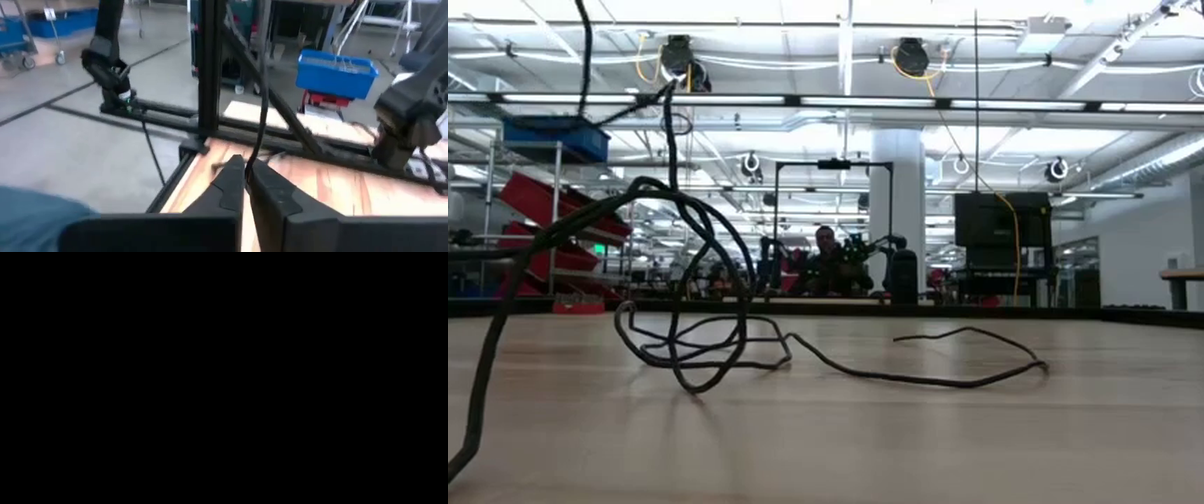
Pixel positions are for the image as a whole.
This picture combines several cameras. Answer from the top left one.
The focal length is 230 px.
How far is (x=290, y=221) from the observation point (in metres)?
0.056

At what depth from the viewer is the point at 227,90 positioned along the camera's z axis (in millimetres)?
2423

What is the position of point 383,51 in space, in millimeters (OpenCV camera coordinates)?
(2781, -1330, 3925)

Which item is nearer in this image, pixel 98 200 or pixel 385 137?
pixel 385 137

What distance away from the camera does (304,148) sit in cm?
45.1

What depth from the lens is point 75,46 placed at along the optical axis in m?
3.304

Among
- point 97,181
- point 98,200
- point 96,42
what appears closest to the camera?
point 96,42

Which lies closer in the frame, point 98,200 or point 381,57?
point 98,200

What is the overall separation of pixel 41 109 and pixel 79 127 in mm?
515

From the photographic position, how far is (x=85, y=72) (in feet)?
8.652

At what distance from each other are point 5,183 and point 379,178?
176.8cm

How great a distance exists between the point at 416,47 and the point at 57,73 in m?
3.915

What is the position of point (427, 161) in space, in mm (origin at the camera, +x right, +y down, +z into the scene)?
(353, 60, 392)

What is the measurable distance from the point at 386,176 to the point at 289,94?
2.083 meters

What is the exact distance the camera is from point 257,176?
85 millimetres

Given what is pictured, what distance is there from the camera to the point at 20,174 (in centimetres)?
133.8

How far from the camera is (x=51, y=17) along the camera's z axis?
2.646 metres
